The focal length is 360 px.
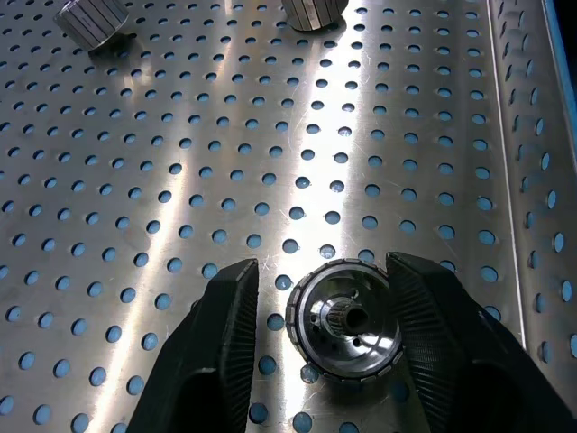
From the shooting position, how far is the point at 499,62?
0.18 meters

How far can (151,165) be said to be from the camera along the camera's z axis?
0.17 metres

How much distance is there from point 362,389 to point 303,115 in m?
0.13

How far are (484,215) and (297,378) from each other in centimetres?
10.1

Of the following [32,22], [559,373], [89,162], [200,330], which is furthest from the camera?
[32,22]

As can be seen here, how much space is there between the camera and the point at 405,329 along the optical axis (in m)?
0.09

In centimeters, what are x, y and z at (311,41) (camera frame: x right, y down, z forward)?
(1.3, -10.3, 20.2)

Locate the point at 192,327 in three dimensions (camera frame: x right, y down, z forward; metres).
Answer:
(-0.019, 0.022, 0.071)

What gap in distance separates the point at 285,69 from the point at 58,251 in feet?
0.48

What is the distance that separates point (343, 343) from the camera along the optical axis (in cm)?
10.9

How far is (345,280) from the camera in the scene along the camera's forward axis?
0.12 meters

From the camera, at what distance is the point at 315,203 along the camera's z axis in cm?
15.5

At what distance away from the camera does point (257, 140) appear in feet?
0.57

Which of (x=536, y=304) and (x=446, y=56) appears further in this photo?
(x=446, y=56)

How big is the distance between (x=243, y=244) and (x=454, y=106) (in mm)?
124

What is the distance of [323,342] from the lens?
0.357 ft

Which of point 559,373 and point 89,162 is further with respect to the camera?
point 89,162

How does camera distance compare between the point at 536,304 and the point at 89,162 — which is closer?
the point at 536,304

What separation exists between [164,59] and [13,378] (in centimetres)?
17.7

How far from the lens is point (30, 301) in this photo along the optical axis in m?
0.15

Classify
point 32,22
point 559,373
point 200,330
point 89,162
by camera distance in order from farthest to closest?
point 32,22, point 89,162, point 559,373, point 200,330

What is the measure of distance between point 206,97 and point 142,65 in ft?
0.17

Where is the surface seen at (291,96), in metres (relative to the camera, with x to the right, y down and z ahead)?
(0.002, -0.065, 0.185)
